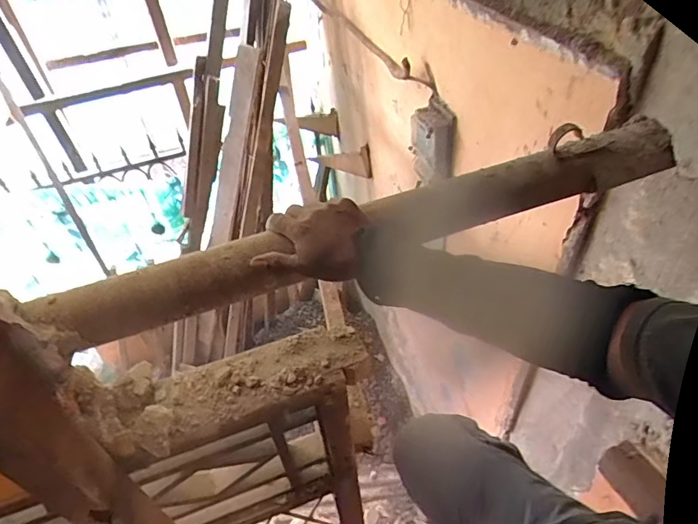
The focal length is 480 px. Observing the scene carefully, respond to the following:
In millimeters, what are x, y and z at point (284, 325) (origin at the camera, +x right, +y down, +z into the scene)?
(-387, 379, 2874)

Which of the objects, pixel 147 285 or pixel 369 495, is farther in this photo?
pixel 369 495

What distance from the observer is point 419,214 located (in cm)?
62.3

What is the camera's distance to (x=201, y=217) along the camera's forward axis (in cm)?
242.1

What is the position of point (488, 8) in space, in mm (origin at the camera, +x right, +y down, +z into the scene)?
(303, -547, 1038)

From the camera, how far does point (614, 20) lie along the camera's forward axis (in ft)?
2.551

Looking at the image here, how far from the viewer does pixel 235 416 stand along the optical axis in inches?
26.71

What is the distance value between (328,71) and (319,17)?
0.327m

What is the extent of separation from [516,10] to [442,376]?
1.551 metres

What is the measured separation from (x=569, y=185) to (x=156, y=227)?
7.596ft

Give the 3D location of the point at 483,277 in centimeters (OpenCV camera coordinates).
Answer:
(14.1, 1.6, 50.1)

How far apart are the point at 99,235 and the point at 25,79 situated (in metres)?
0.749

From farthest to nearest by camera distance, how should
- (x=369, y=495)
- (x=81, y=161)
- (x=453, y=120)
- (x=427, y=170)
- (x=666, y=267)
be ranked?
(x=369, y=495)
(x=81, y=161)
(x=427, y=170)
(x=453, y=120)
(x=666, y=267)

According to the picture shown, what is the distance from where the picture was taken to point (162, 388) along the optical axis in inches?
27.94

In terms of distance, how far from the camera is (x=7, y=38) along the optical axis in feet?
6.409

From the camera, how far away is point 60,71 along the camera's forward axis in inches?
88.33

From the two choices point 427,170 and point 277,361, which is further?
point 427,170

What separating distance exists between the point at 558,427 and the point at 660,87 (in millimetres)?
969

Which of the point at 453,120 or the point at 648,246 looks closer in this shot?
the point at 648,246

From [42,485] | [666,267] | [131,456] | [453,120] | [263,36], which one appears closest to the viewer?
[42,485]

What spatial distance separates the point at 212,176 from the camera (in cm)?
233.3

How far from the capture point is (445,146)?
1.311 metres

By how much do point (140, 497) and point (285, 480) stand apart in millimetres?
299
